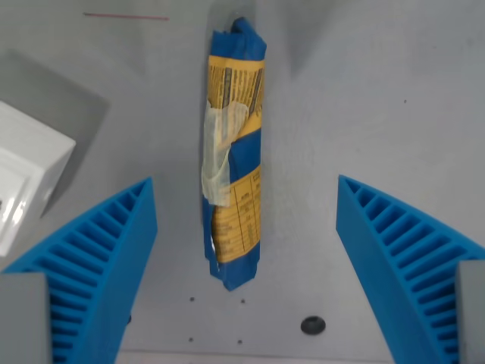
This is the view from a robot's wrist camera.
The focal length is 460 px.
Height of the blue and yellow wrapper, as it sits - 0.038m
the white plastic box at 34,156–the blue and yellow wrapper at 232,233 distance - 0.114m
